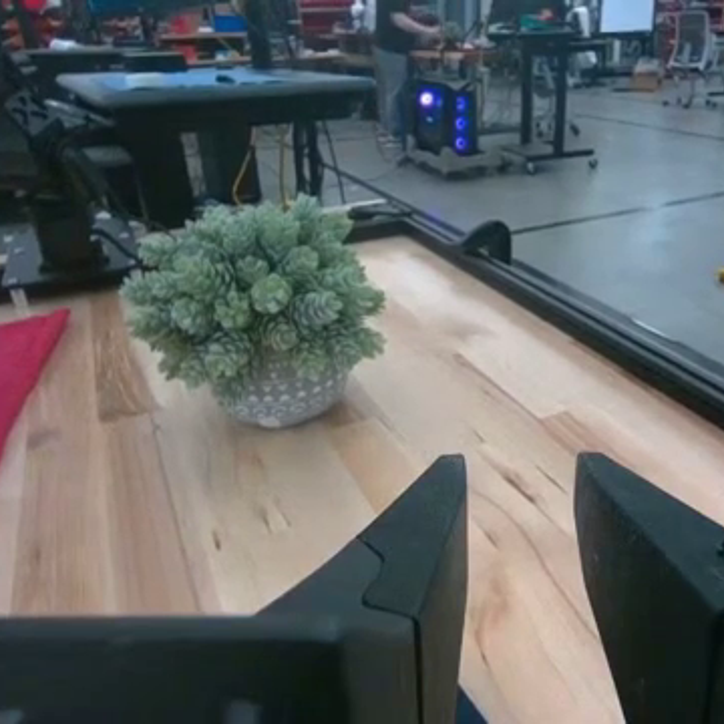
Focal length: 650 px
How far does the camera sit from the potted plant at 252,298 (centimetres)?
35.3
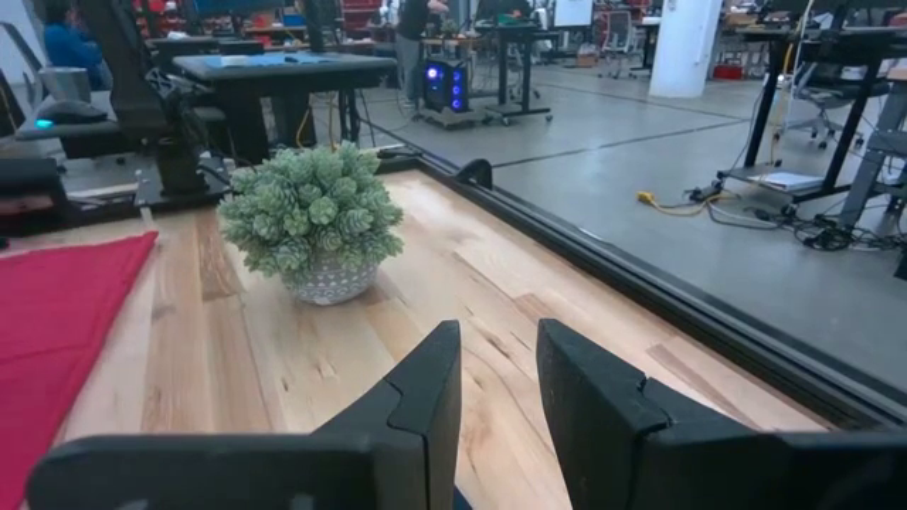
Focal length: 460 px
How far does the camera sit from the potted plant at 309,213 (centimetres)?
35.5
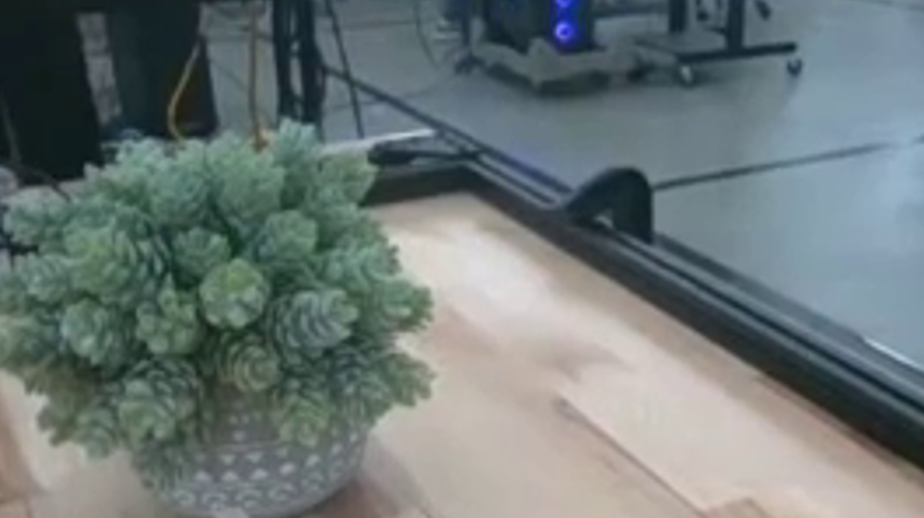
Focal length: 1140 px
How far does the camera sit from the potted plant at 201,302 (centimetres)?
35.4
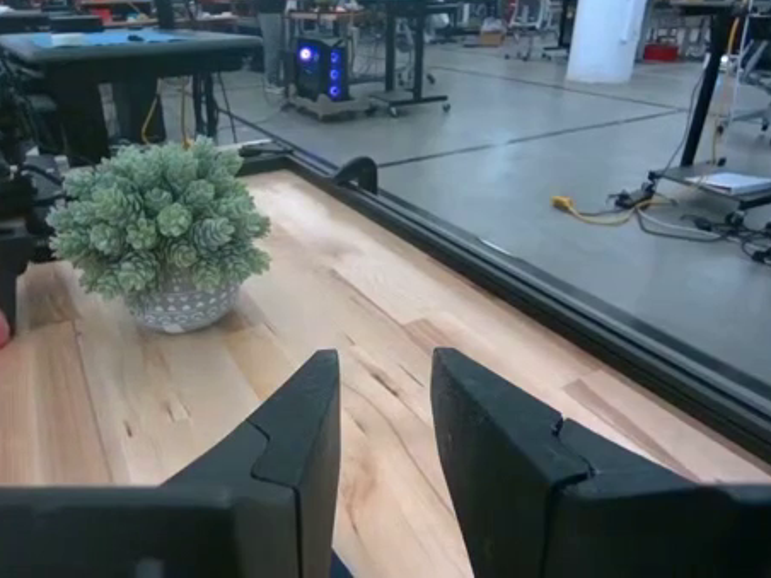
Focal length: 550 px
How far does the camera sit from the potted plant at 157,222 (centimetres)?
35.5
